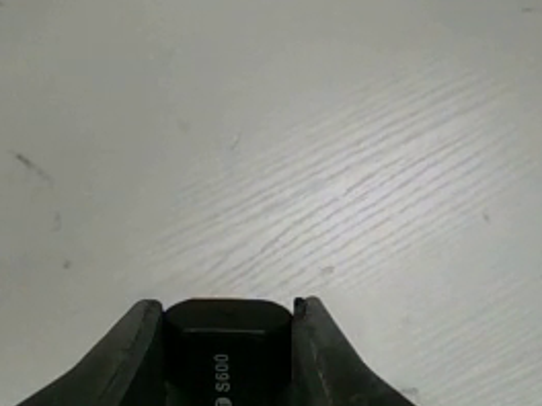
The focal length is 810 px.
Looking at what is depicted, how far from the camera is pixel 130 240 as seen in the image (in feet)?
1.193

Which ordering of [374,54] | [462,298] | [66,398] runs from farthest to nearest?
[374,54] > [462,298] > [66,398]

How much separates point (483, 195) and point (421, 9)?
0.298 ft

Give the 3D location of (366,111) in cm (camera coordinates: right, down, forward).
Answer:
(4.3, -4.1, 36.6)

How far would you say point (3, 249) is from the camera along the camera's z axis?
368 millimetres

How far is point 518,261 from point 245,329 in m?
0.234

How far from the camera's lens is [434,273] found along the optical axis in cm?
34.9

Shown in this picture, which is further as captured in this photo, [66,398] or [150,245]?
[150,245]

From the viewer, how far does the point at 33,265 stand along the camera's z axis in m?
0.365

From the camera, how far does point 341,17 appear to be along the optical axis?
0.376m

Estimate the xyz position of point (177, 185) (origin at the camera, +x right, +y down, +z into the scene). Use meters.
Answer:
(-0.042, -0.008, 0.366)

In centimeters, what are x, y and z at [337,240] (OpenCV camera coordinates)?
(2.9, 1.7, 35.5)

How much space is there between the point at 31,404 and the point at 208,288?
0.262 metres

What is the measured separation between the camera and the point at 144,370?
111mm

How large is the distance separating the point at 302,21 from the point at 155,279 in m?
0.136

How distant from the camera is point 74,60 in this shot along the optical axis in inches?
15.09

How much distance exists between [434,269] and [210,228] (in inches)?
3.90

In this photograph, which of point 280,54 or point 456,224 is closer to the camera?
point 456,224

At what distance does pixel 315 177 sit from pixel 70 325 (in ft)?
0.415

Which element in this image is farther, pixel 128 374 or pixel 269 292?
pixel 269 292

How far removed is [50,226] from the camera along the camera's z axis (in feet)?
1.209

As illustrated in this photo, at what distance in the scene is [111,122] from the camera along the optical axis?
37.6 centimetres

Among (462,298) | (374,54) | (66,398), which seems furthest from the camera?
(374,54)
